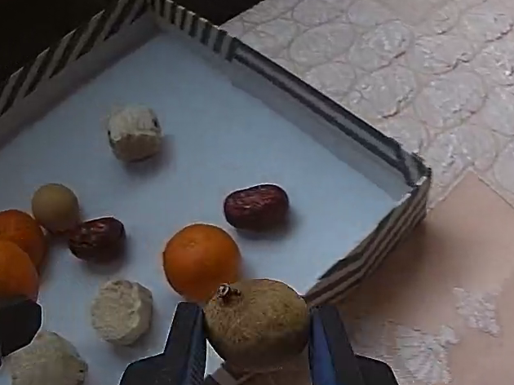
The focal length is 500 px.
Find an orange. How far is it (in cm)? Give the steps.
Position in the image: (200, 258)
Edge pixels: (168, 281), (232, 239)
Size in the image = sqrt((232 - 168)^2 + (281 - 239)^2) = 77 px
Real size ≈ 3.1 cm
Depth = focal length * real size / size in the image = 500 * 3.1 / 77 = 20.1 cm
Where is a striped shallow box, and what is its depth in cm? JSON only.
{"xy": [136, 4], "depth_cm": 30.6}
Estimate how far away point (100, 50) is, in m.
0.31
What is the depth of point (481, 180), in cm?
21.8
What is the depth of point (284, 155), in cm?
24.6
